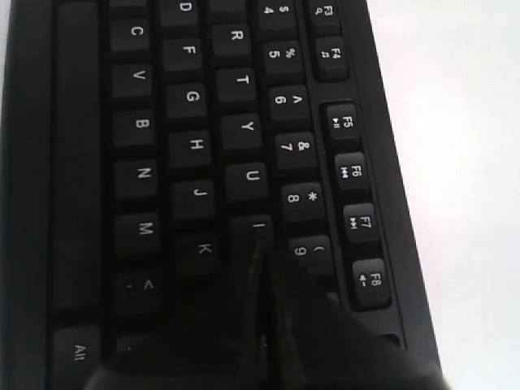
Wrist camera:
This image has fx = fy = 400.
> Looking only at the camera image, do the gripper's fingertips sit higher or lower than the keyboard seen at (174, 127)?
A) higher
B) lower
B) lower
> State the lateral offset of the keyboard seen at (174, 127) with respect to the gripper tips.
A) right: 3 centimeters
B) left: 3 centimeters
B) left: 3 centimeters
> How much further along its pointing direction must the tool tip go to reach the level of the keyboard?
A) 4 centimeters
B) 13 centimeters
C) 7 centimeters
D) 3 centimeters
A) 4 centimeters
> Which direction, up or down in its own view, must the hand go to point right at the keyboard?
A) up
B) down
A) up
